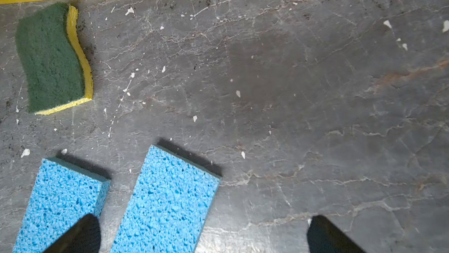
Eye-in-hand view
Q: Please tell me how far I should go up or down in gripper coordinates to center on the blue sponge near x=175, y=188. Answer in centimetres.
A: 8 down
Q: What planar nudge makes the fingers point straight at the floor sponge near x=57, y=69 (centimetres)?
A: 16 left, 0 up
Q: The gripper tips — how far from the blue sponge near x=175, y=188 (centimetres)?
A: 13
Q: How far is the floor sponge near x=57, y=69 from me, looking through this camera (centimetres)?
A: 24
